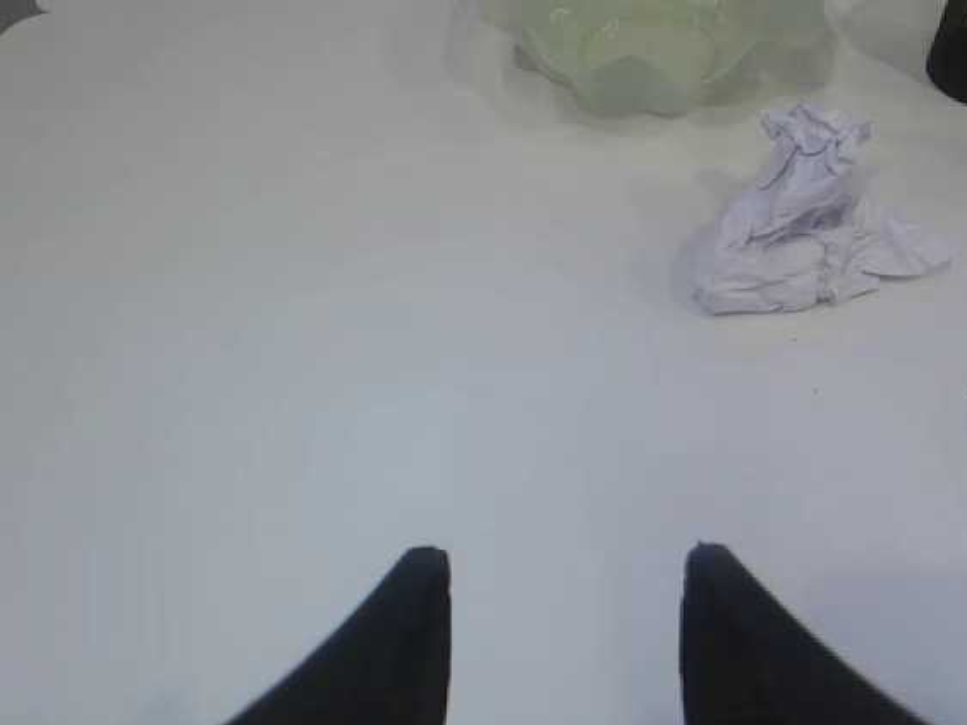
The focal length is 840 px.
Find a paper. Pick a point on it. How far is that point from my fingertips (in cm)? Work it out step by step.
Where the fingertips would meet: at (565, 606), depth ≈ 12.0 cm
Paper: at (802, 241), depth ≈ 42.6 cm
Ahead = object depth - fingertip depth = 42.6 - 12.0 = 30.6 cm
Right of the fingertips ≈ 12.5 cm
Down from the fingertips ≈ -10.3 cm
Distance = sqrt(ahead^2 + right^2 + down^2) = sqrt(30.6^2 + 12.5^2 + (-10.3)^2) = 34.6 cm
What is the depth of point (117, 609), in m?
0.357
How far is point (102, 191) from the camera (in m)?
0.516
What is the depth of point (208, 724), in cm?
32.7
